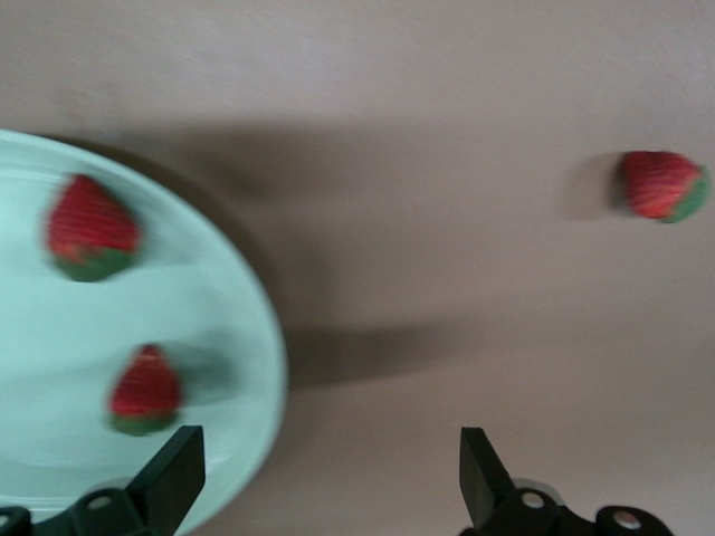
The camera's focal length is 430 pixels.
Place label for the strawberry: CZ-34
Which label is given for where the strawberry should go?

The strawberry should go to CZ-34.

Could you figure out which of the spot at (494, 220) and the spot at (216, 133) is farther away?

spot at (494, 220)

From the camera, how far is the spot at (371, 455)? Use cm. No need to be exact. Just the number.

25

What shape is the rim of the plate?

Round, curved.

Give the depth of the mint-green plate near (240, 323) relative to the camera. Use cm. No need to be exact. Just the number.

19

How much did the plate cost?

Can't tell from the photo.

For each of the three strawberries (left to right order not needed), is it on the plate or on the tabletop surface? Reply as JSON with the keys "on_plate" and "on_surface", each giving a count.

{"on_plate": 2, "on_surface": 1}

